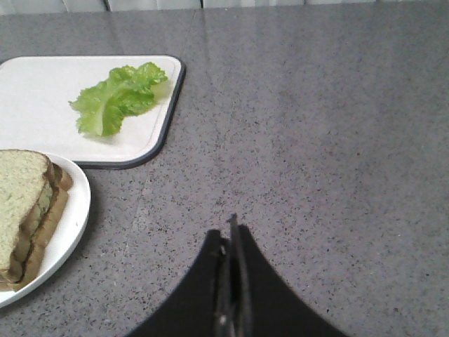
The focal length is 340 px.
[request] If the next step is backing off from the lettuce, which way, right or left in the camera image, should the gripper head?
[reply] right
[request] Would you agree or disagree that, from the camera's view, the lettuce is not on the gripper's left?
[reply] disagree
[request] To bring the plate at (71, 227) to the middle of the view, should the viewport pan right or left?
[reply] left
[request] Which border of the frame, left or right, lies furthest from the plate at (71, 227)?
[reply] right
